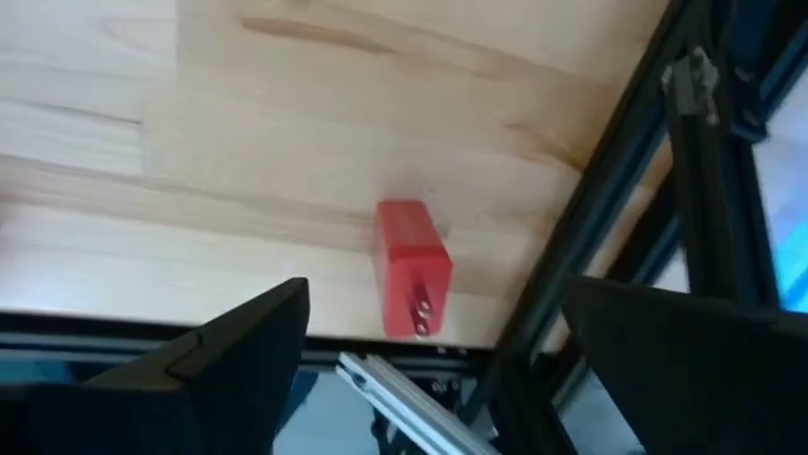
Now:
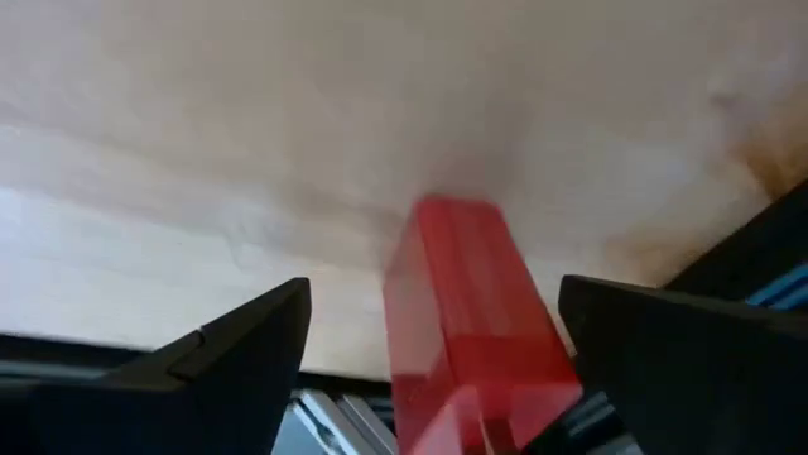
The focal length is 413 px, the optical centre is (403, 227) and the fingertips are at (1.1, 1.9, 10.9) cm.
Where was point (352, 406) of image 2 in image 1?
[378, 363]
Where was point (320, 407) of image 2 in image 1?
[354, 363]
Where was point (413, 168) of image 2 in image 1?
[372, 183]
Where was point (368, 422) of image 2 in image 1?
[393, 375]
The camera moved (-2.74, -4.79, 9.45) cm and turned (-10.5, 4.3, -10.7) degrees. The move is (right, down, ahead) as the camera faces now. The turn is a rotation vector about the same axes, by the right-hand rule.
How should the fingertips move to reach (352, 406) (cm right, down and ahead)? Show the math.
Same point in image 1: (378, 363)
Lens distortion: small
With the camera's turn undone = (378, 363) rotated by (10.5, -4.3, 10.7) degrees = (331, 275)
Disparity in y = 275 - 406 = -131 px
Pixels from centre = 275 - 227 = 48 px
Depth = (focal length · move down - pixels from centre · move ahead) / disparity = (413 · (-4.79) - 48 · 9.45) / (-131) = (-1978.27 - 453.6) / (-131) = -2431.87 / (-131) = 18.6 cm
Right of the camera = (x - centre x) · depth / focal length = (352 - 403) · 18.6 / 413 = -2.3 cm
Down from the camera = (y - centre y) · depth / focal length = (406 - 227) · 18.6 / 413 = 8.1 cm
From the fingertips = (right, down, depth) - fingertips = (-2.3, 8.1, 18.6) - (1.1, 1.9, 10.9) = (-3.4, 6.2, 7.7) cm
Would the fingertips close on that exact spot? no
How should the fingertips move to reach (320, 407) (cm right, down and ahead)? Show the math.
Same point in image 1: (354, 363)
Lens distortion: small
With the camera's turn undone = (354, 363) rotated by (10.5, -4.3, 10.7) degrees = (308, 271)
Disparity in y = 271 - 407 = -136 px
Pixels from centre = 271 - 227 = 44 px
Depth = (focal length · move down - pixels from centre · move ahead) / disparity = (413 · (-4.79) - 44 · 9.45) / (-136) = (-1978.27 - 415.8) / (-136) = -2394.07 / (-136) = 17.6 cm
Right of the camera = (x - centre x) · depth / focal length = (320 - 403) · 17.6 / 413 = -3.5 cm
Down from the camera = (y - centre y) · depth / focal length = (407 - 227) · 17.6 / 413 = 7.7 cm
From the fingertips = (right, down, depth) - fingertips = (-3.5, 7.7, 17.6) - (1.1, 1.9, 10.9) = (-4.6, 5.8, 6.7) cm
Would the fingertips close on that exact spot? no
